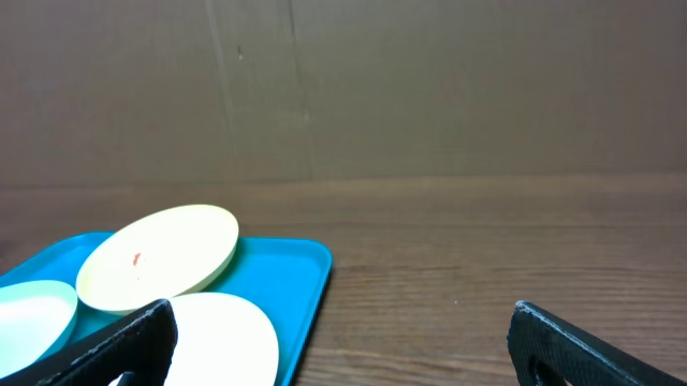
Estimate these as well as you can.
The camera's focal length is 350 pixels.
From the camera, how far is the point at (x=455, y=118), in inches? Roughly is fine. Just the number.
22
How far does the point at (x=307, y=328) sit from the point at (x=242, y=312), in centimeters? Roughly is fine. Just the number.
7
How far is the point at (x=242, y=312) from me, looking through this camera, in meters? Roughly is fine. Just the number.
0.33
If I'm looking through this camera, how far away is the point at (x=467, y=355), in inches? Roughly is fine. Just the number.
11
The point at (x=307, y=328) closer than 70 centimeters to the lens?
yes
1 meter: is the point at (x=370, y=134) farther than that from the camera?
no
